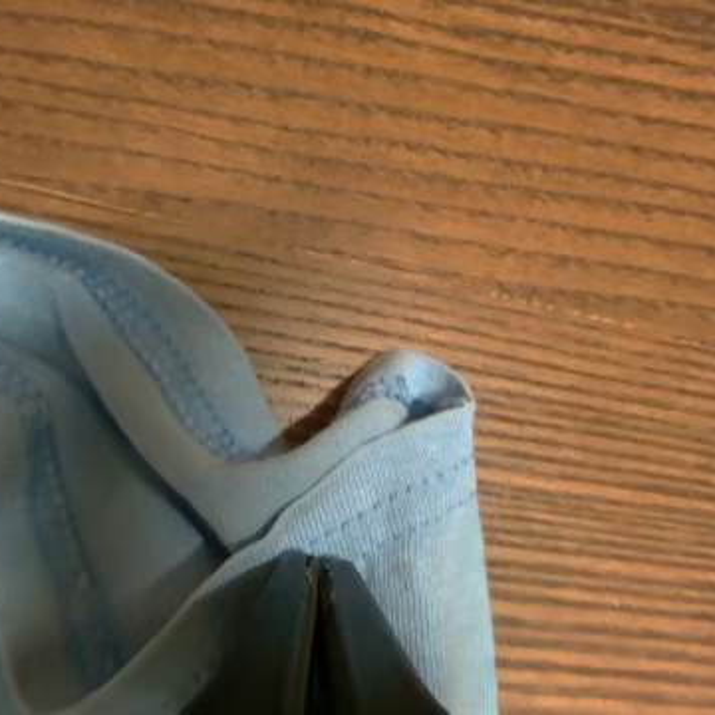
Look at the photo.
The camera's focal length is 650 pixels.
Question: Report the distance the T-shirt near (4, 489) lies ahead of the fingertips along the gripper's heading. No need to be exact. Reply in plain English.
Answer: About 13 mm, forward only.

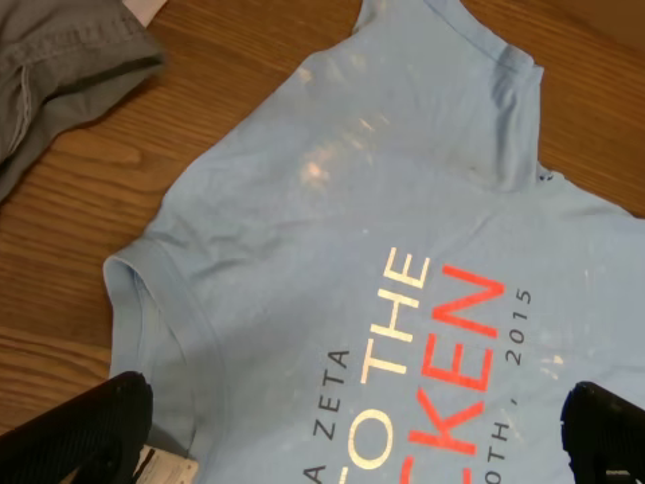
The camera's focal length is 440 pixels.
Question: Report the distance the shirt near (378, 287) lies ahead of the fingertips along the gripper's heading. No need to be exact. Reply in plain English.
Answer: About 198 mm, forward only.

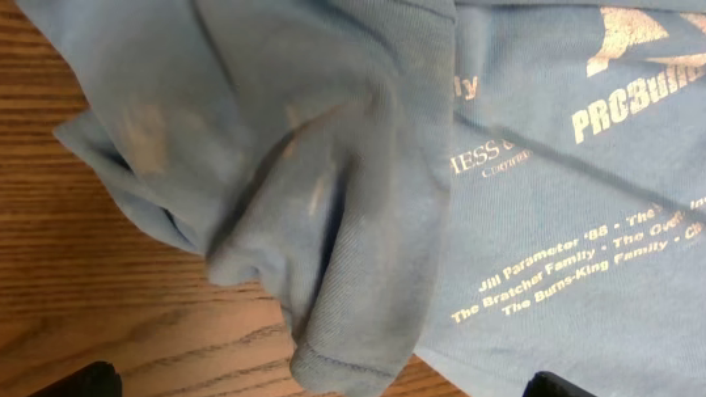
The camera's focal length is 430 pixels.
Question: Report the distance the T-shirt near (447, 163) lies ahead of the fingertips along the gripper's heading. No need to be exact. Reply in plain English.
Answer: About 67 mm, forward only.

